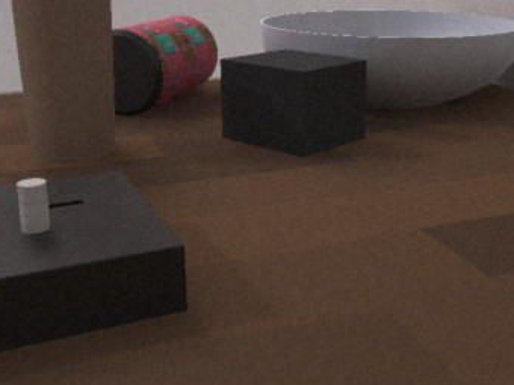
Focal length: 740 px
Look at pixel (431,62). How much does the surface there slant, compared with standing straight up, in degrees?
16
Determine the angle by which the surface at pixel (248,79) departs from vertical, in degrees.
0
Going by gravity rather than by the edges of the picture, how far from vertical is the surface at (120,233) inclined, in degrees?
90
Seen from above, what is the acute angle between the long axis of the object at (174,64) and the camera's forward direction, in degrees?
18
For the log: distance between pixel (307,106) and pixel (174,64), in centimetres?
16.1
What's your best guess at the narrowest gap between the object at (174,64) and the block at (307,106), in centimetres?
7.4
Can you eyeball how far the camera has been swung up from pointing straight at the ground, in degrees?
71
